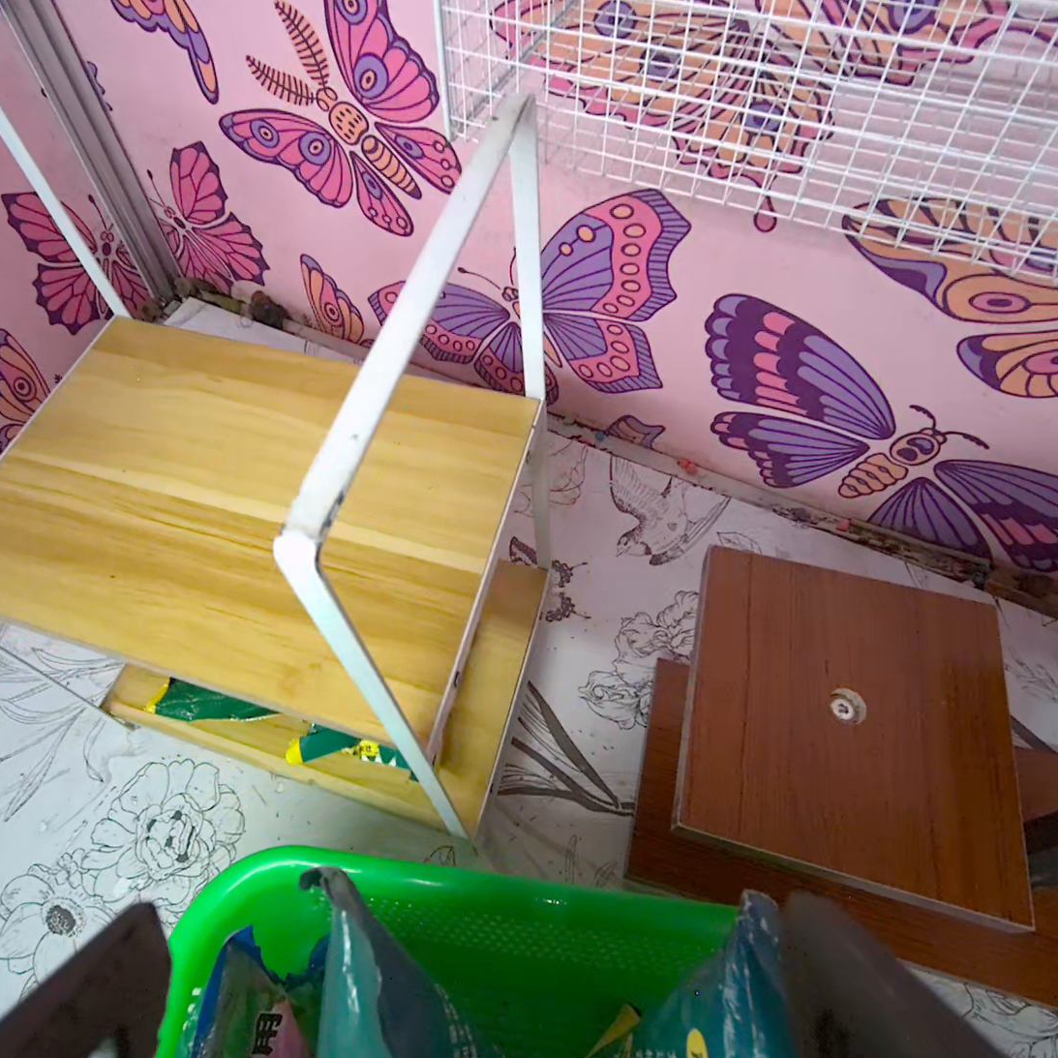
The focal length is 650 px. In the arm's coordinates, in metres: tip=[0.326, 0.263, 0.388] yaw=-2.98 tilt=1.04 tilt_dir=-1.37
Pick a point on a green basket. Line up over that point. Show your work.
Green basket: at (540, 953)
Going straight down, the gripper lands at: (512, 1007)
Offset right in the image ~ 0.017 m
Offset up in the image ~ 0.024 m
Image right, in the arm's axes = (cos(yaw), sin(yaw)) = (cos(-2.98), sin(-2.98)) = (-0.987, -0.161)
Image up, in the arm's axes = (-sin(yaw), cos(yaw)) = (0.161, -0.987)
Move = offset right * image right + offset up * image up = 0.017 * (-0.987, -0.161) + 0.024 * (0.161, -0.987) = (-0.013, -0.026) m
Target = tip + move = (0.326, 0.263) + (-0.013, -0.026) = (0.313, 0.237) m
Length of the move = sqrt((-0.013)**2 + (-0.026)**2) = 0.029 m
Lined up to begin with (within 0.02 m)? 0.029 >= 0.02, so no
